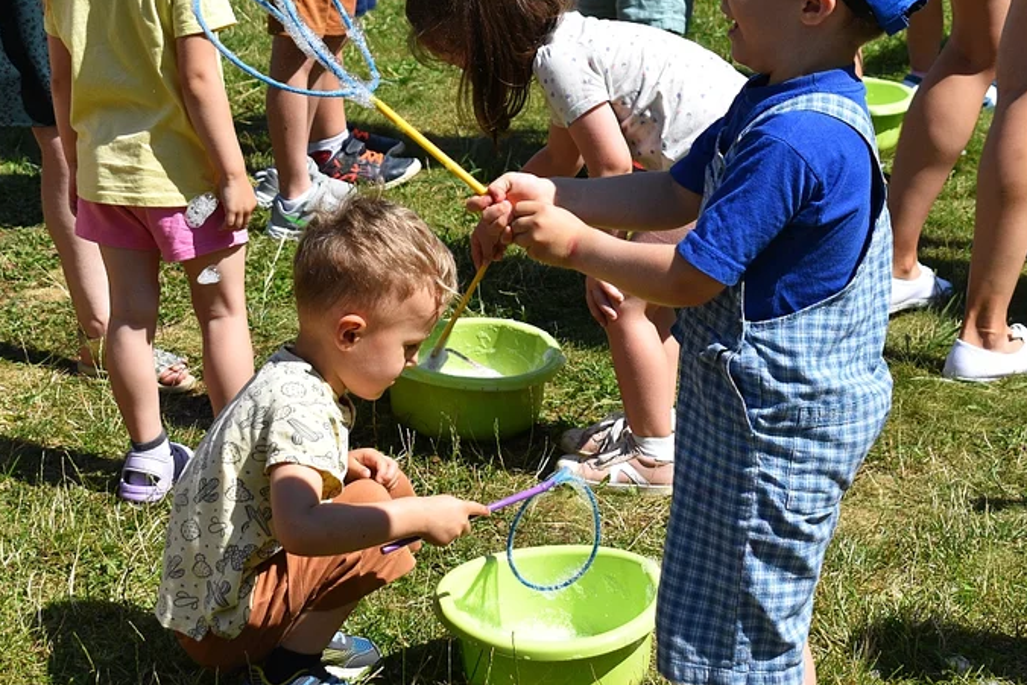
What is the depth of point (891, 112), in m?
5.43
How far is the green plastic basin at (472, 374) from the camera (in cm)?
374.2
